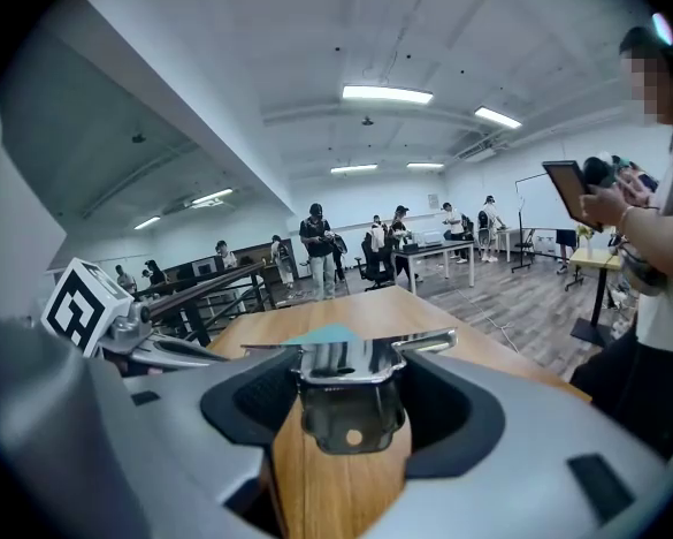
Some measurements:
Question: Less than 900 centimetres from the camera: is that where pixel <390, 137> is? Reply YES or NO.
Answer: YES

Question: how far apart pixel <230, 329> and pixel <234, 184>
Answer: 501 centimetres

Question: Pixel <344, 176> nearer to the lens than pixel <230, 329>? Reply YES or NO.
Answer: NO

Question: Tell me the distance from the camera to pixel <203, 192>.
Answer: 422 centimetres

